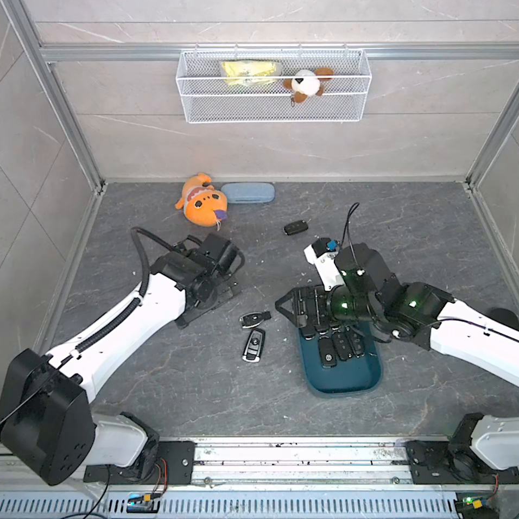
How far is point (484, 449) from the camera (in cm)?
61.4
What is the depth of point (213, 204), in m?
1.075
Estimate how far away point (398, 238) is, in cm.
109.7
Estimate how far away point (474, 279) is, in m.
1.017
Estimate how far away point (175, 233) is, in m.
1.112
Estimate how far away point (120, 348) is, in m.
0.478
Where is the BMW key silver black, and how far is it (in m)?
(254, 342), 0.886 m
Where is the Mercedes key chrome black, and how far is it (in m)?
(252, 319), 0.929 m
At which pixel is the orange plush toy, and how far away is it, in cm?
(204, 204), 106.2 cm
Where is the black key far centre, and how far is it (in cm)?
(299, 226), 110.5 cm
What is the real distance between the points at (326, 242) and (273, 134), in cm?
53.3
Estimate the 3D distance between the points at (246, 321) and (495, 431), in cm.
51.6
